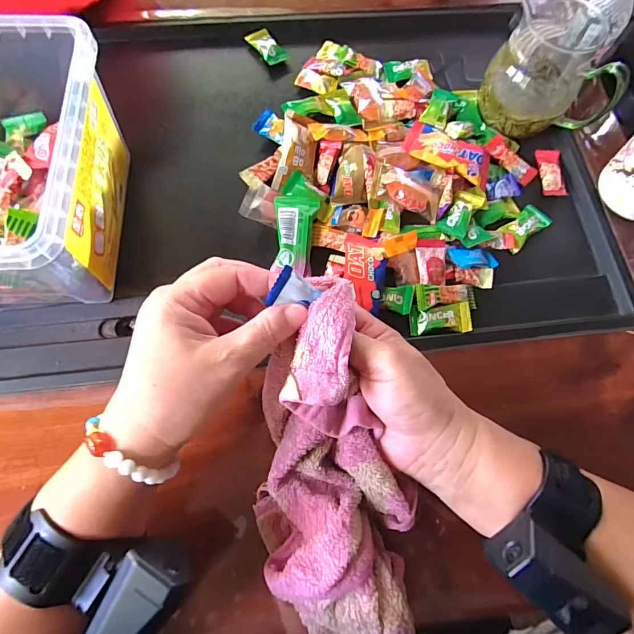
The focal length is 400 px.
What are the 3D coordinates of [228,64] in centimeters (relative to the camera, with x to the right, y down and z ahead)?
(-9.8, -27.9, 44.6)

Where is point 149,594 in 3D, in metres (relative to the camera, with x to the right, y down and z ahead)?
(-0.081, 0.134, 0.196)

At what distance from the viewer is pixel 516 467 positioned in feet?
0.778

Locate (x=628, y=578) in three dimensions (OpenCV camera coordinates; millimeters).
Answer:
(171, 143, 222)

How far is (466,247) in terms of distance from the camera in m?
0.363

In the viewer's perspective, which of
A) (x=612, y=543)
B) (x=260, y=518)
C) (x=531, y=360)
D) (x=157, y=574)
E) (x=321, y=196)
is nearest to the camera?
(x=157, y=574)

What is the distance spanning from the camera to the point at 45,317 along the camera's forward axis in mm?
353

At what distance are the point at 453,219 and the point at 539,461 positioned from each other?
21.5cm

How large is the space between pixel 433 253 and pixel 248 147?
21.4 cm

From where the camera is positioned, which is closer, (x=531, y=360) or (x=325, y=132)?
(x=531, y=360)

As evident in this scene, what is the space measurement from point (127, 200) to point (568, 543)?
1.389ft

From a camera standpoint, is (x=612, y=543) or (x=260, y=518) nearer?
(x=612, y=543)

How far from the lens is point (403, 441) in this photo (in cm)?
25.0

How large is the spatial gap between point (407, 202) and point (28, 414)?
1.161 ft

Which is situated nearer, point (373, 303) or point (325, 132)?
point (373, 303)

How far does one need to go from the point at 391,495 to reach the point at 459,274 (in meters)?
0.201

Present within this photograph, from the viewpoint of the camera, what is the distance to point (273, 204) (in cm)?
36.7

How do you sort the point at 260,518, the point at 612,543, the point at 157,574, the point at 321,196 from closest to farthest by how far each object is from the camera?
the point at 157,574
the point at 612,543
the point at 260,518
the point at 321,196

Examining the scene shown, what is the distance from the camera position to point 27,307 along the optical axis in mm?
359

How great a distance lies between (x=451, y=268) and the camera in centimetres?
36.2

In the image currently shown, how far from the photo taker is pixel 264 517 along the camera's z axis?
0.911 feet

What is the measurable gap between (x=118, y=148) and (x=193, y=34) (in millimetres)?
193

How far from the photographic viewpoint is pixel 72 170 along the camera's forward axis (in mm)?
259
